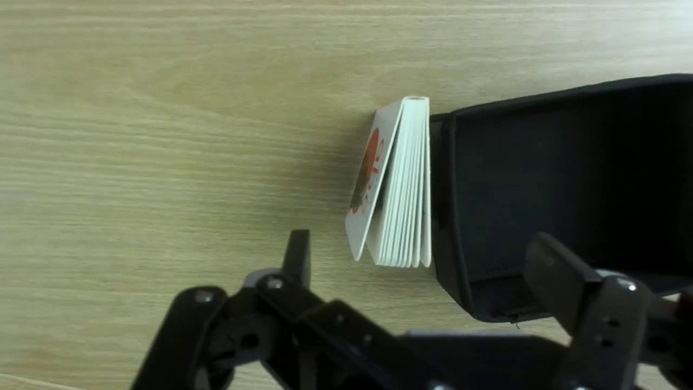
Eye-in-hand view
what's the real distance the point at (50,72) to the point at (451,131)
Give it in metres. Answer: Looks like 0.278 m.
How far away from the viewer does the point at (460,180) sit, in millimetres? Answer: The depth is 299 mm.
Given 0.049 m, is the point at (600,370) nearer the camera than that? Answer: No.
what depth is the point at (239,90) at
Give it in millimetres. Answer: I'd estimate 287 mm.
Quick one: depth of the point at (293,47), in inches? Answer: 11.2 in or so.
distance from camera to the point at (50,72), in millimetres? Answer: Depth: 280 mm.
